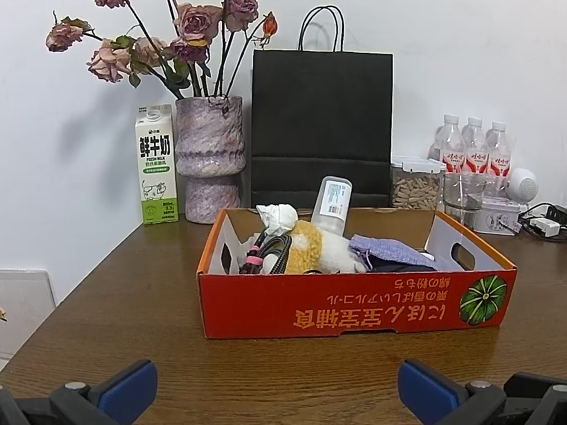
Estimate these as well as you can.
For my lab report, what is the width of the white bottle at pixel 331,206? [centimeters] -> Around 4.2 centimeters across.
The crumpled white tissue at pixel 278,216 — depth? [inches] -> Roughly 16.5 inches.
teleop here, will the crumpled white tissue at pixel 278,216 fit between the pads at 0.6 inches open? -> no
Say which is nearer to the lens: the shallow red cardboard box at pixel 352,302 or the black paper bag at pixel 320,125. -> That's the shallow red cardboard box.
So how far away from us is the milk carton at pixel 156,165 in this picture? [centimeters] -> Close to 68.6 centimeters.
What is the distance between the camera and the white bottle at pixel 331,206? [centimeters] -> It's about 47.0 centimeters away.
